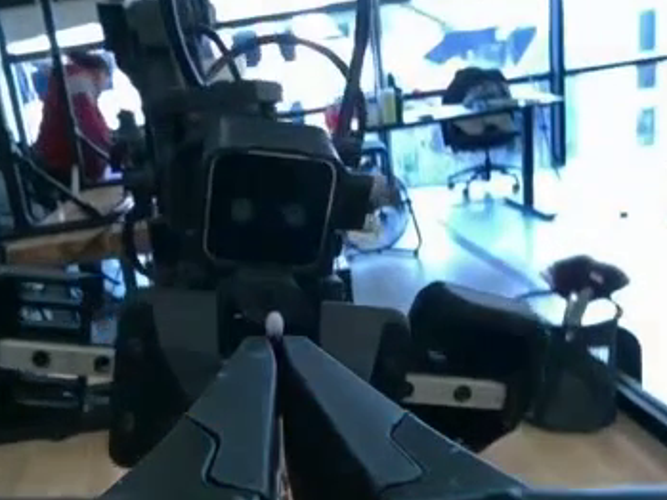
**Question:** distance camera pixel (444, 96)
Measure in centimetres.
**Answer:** Around 440.6 centimetres.

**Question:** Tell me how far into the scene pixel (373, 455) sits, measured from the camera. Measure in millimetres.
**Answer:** Around 67 millimetres.

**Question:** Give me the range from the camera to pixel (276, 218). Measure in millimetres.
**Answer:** Around 213 millimetres.

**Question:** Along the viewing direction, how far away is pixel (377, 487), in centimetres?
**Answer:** Around 6.2 centimetres.

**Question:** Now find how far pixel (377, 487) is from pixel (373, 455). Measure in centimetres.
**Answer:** Around 0.5 centimetres.

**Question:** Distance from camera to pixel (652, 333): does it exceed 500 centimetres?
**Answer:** Nope.

